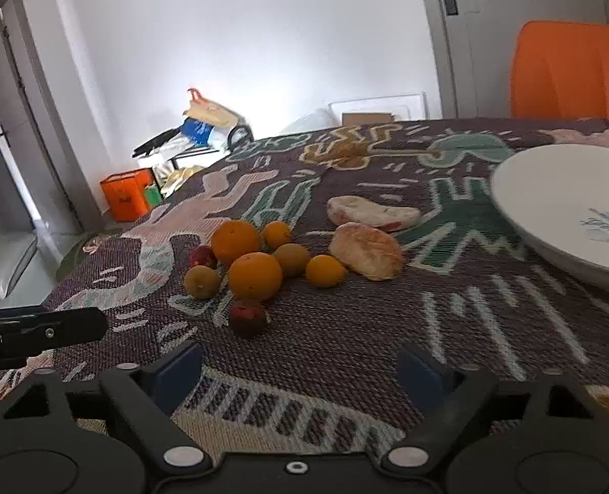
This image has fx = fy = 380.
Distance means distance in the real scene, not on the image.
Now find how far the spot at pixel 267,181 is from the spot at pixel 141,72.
207 centimeters
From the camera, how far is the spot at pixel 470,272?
24 centimeters
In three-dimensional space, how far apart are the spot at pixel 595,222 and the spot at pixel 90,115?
288 centimeters
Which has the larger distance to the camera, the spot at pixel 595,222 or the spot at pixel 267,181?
the spot at pixel 267,181
